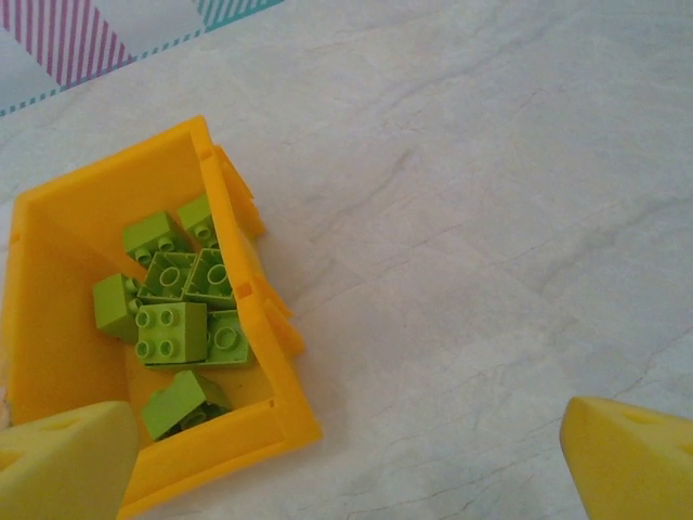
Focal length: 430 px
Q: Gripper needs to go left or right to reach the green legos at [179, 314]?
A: Measured against the claw, the green legos at [179, 314] lies left.
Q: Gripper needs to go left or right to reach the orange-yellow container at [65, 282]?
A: Measured against the claw, the orange-yellow container at [65, 282] lies left.
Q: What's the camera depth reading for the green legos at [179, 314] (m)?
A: The green legos at [179, 314] has a depth from the camera of 0.227 meters.
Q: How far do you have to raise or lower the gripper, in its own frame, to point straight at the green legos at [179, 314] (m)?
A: The up/down offset of the green legos at [179, 314] from the tool axis, in the end effector's frame, is 0.053 meters down.
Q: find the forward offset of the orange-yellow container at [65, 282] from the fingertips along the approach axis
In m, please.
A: Counting only the direction the gripper points, the orange-yellow container at [65, 282] is ahead of the jaw tips by 0.141 meters.
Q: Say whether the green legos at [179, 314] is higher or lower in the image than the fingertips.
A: In the image, the green legos at [179, 314] appears higher than the fingertips.
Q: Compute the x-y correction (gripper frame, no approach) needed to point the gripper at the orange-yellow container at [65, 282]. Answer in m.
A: In the gripper frame, pointing the fingers straight at the orange-yellow container at [65, 282] calls for a shift of 0.159 meters left and 0.044 meters down.
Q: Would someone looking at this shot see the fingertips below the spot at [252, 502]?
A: No.
